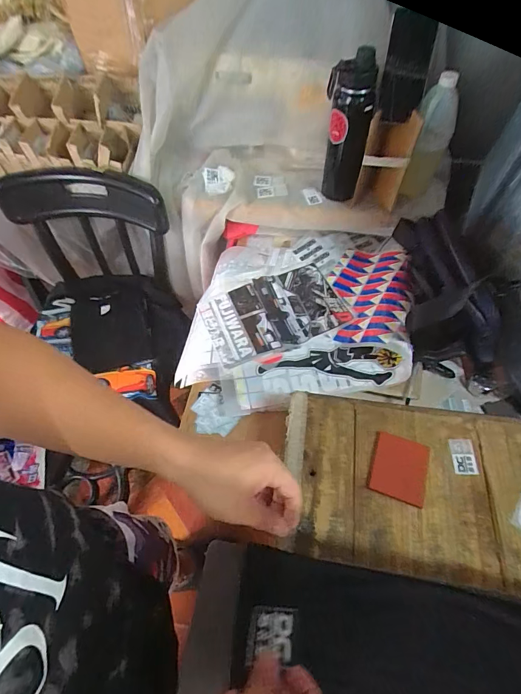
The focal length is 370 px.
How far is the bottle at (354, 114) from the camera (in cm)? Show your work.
Edge pixels: (359, 47), (348, 201)
True span ≈ 31.2 cm
Span in the image = √((359 − 348)² + (201 − 47)²) = 154 px
Depth = focal length × true span ÷ span in the image = 370 × 31.2 ÷ 154 = 75.0 cm
